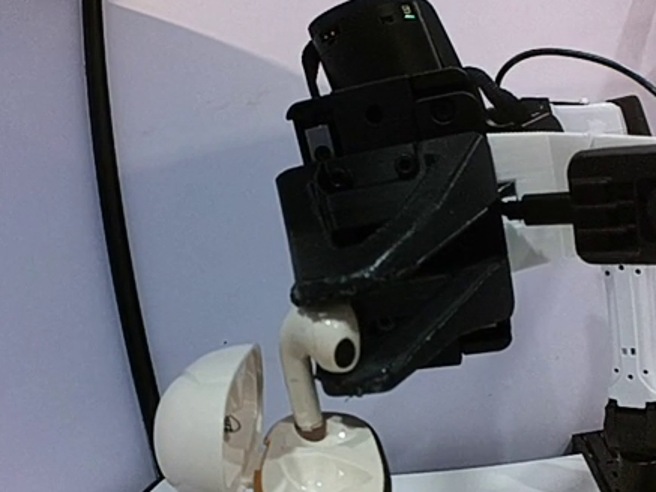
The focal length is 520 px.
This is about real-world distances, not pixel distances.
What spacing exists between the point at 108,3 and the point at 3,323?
60.6cm

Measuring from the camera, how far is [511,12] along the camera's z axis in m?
0.70

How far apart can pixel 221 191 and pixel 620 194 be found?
726 mm

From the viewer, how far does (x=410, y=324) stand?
11.2 cm

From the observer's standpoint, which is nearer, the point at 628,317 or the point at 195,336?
the point at 628,317

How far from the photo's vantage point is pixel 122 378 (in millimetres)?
825

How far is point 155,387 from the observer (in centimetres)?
86.7

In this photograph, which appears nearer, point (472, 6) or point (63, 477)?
point (63, 477)

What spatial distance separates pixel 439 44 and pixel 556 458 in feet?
2.19

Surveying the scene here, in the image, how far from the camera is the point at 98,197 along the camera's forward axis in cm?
83.1

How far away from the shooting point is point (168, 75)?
814 mm

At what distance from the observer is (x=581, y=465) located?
2.037 ft

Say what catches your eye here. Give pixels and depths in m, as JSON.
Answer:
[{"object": "white earbud", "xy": [323, 344], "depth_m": 0.095}]

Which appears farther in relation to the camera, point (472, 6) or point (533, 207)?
point (472, 6)

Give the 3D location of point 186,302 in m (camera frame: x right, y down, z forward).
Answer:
(-0.238, 0.094, 0.842)

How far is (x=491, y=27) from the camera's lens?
0.71 m

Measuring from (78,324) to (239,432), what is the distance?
2.499 feet

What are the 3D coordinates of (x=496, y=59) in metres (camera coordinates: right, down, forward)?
(0.252, -0.280, 0.710)
